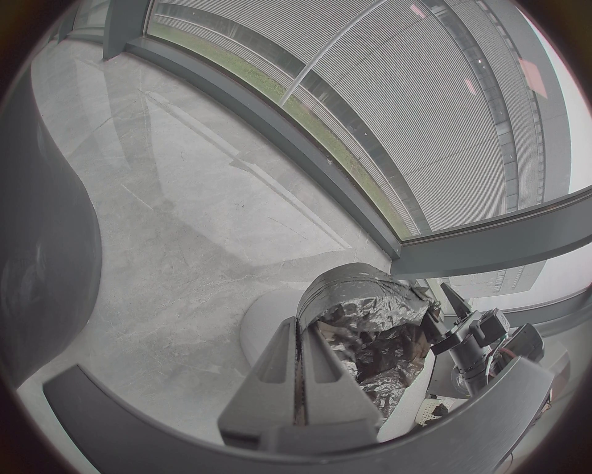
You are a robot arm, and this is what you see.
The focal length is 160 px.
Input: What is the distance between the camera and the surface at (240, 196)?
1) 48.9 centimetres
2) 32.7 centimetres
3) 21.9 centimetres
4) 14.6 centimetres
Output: 2
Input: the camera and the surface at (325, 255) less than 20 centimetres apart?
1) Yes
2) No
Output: 2
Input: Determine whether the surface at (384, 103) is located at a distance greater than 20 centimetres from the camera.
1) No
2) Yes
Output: 2
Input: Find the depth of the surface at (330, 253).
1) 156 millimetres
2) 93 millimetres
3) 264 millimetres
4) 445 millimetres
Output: 4
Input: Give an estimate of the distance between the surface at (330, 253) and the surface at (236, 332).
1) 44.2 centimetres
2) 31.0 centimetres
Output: 2
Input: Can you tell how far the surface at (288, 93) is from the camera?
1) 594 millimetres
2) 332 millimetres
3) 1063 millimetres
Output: 2
